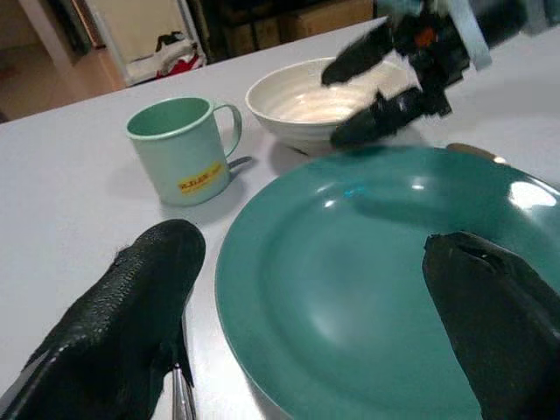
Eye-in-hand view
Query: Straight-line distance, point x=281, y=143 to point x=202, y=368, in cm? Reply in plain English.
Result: The vector from point x=281, y=143 to point x=202, y=368 has a length of 25 cm.
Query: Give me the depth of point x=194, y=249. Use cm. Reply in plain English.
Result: In camera coordinates, point x=194, y=249 has a depth of 9 cm.
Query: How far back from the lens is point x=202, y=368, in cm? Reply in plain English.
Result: Along the camera's viewing axis, point x=202, y=368 is 21 cm out.
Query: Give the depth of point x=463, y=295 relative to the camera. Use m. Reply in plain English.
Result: Point x=463, y=295 sits 0.08 m from the camera.
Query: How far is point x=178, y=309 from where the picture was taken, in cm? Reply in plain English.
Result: Point x=178, y=309 is at a depth of 8 cm.
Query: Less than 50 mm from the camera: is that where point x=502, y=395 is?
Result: No
